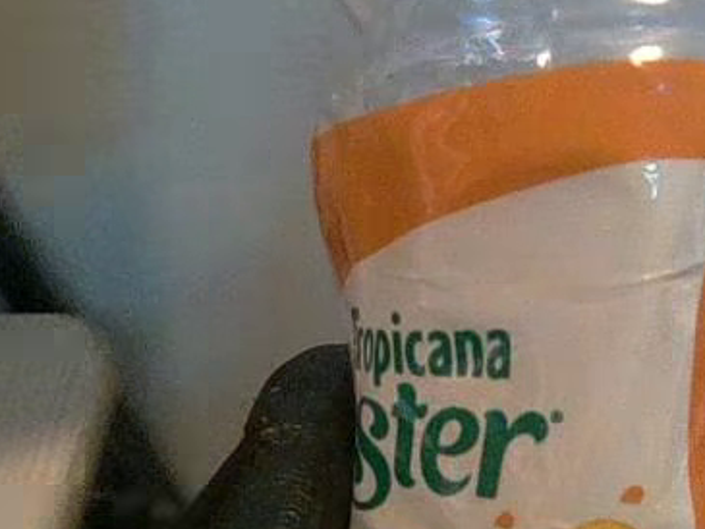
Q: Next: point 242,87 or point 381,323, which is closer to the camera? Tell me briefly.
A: Closer: point 381,323
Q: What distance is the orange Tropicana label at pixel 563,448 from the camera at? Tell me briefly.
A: Depth: 6.1 centimeters.
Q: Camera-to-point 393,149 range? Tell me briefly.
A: Maybe 6.9 centimeters.
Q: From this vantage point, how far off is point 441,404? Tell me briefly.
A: Looks like 6.5 centimeters.
